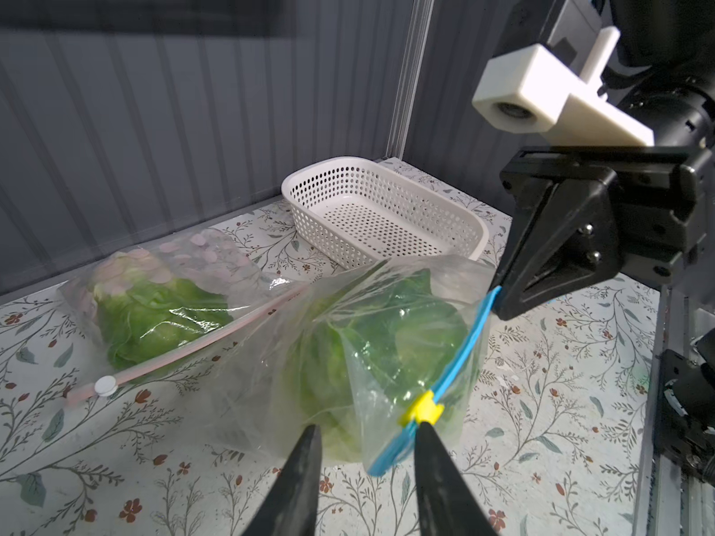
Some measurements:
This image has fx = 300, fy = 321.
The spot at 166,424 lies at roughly 12.9 in from the camera.
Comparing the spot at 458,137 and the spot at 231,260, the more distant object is the spot at 458,137.
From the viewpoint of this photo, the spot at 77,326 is 15.5 in away.
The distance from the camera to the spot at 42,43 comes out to 13.8 in.
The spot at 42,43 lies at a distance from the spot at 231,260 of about 11.9 in.
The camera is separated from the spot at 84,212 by 18.0 in.
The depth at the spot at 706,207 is 5.3 in.
